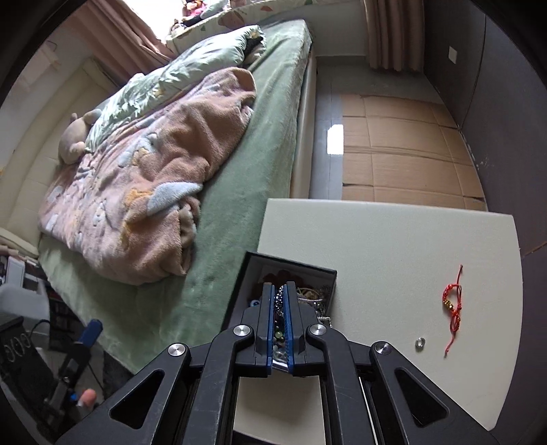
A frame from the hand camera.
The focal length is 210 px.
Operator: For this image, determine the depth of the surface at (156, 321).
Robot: Around 12.0 in.
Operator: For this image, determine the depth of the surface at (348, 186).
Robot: Around 30.6 in.
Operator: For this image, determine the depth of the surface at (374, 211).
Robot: Around 10.6 in.
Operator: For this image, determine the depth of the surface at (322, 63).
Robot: Around 45.0 in.
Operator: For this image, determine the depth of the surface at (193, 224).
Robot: Around 12.8 in.
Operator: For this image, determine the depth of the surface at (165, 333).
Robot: Around 11.4 in.
